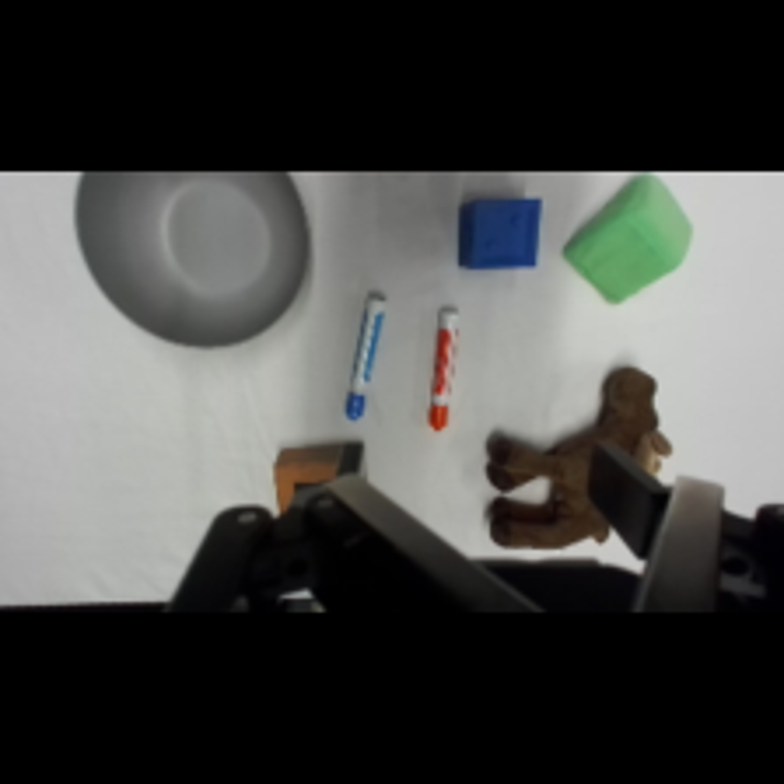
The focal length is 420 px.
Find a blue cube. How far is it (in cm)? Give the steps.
Location: (498, 232)
Edge pixels: (500, 201), (500, 267)
Apparent span = 267 - 201 = 66 px
Real span ≈ 5.4 cm
Depth = focal length * real span / apparent span = 420 * 5.4 / 66 = 34.4 cm
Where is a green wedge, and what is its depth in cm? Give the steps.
Location: (628, 239)
Edge pixels: (603, 209), (667, 274)
Apparent span = sqrt((667 - 603)^2 + (274 - 209)^2) = 91 px
Real span ≈ 8.4 cm
Depth = focal length * real span / apparent span = 420 * 8.4 / 91 = 38.8 cm
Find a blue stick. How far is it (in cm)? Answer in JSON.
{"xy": [365, 355], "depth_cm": 41.9}
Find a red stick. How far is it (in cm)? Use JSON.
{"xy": [442, 369], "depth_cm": 42.9}
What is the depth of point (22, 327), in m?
0.401
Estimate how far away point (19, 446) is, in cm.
43.5
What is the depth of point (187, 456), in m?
0.454
